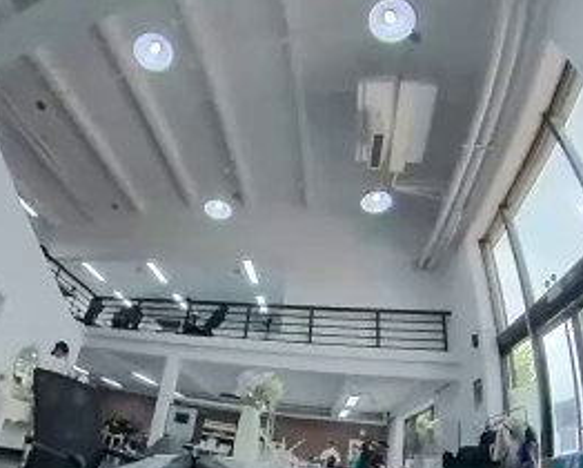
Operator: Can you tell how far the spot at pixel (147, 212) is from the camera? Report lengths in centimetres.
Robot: 710.7 centimetres.
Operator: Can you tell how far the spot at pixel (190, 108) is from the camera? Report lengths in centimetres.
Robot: 536.8 centimetres.
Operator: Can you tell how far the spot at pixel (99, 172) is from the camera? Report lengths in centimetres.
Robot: 626.4 centimetres.
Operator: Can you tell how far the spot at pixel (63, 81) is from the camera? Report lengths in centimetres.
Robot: 466.2 centimetres.
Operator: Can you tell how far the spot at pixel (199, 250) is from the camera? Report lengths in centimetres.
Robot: 656.7 centimetres.
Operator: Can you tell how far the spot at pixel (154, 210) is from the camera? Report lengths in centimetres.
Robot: 712.6 centimetres.
